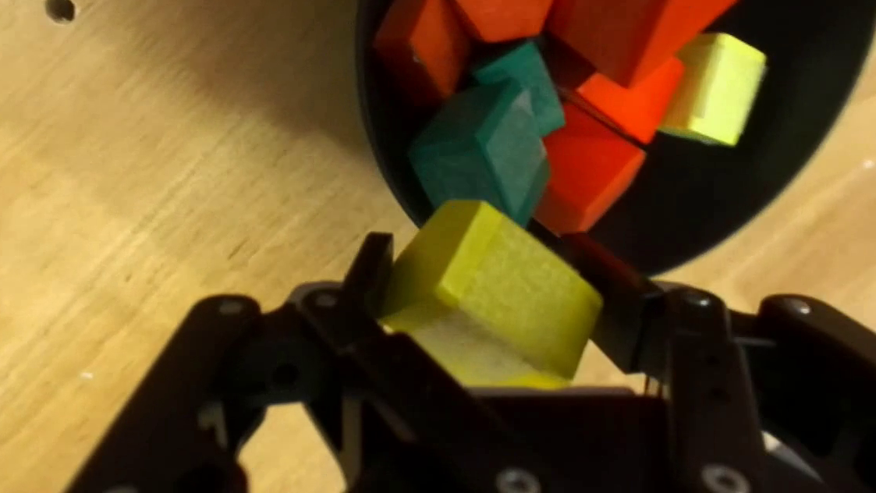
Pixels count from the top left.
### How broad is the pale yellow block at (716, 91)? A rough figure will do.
3 centimetres

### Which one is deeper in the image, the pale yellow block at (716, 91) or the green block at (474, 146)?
the pale yellow block

